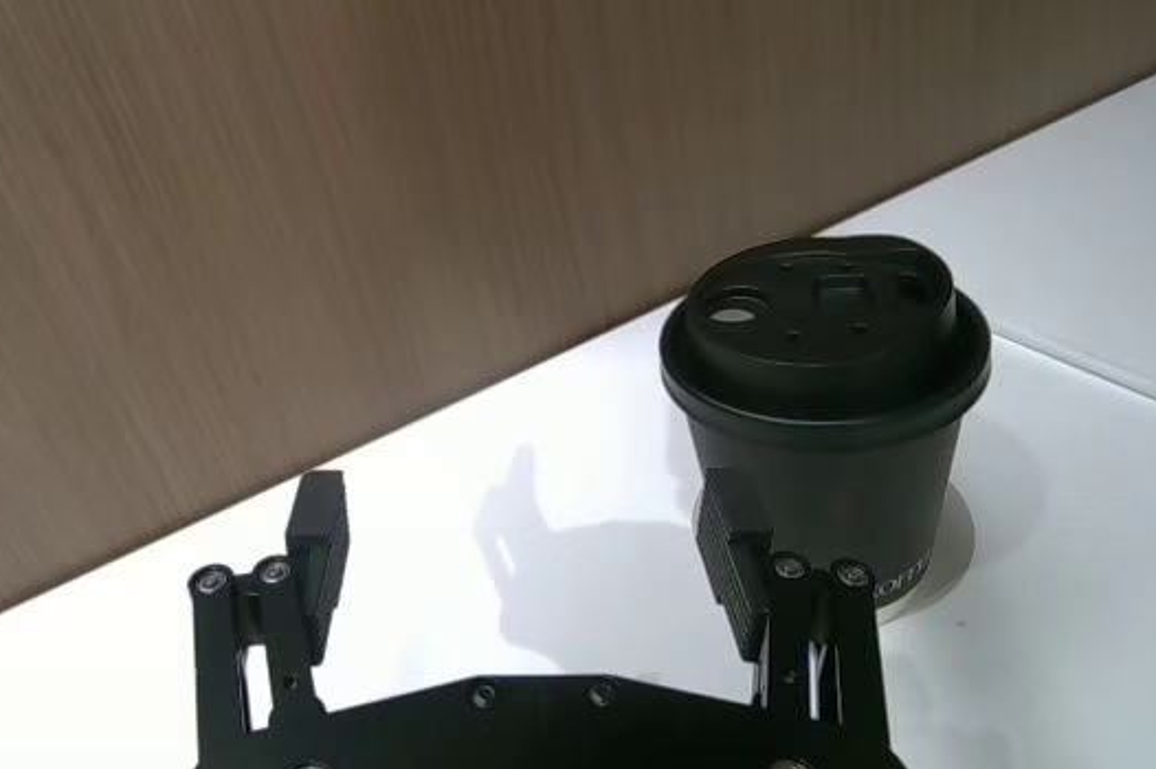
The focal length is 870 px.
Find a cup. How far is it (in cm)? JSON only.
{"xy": [825, 361], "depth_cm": 21.2}
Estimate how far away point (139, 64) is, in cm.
30.6
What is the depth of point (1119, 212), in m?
0.434
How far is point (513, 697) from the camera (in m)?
0.118
